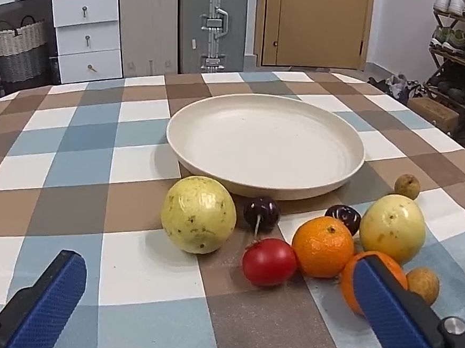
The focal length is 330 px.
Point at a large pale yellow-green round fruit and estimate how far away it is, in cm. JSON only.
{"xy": [199, 215], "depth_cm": 19.2}
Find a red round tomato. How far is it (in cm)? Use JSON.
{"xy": [268, 261], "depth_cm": 18.3}
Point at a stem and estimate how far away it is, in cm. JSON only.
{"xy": [260, 212], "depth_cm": 22.9}
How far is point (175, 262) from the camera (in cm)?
20.9
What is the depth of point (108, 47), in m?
1.547
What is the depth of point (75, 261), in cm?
10.0
